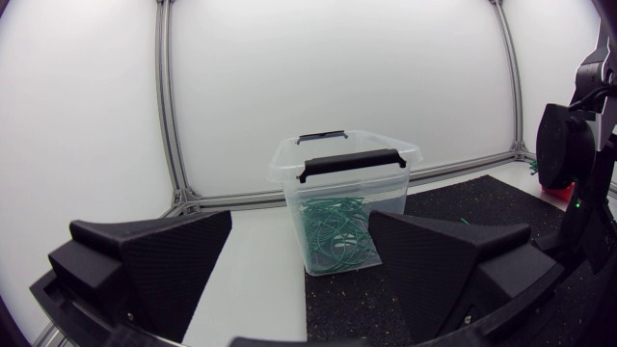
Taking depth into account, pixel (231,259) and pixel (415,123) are 62.2cm apart.
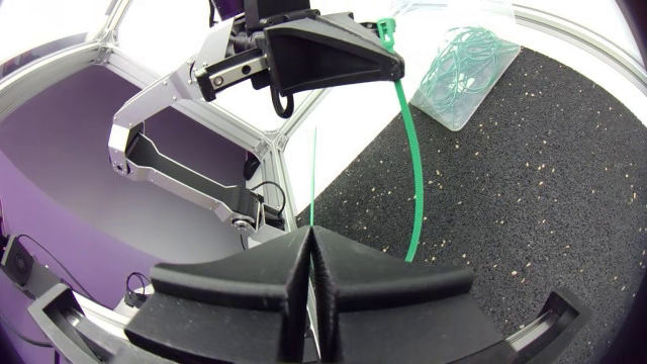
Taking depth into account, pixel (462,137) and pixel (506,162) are 8.6cm apart.
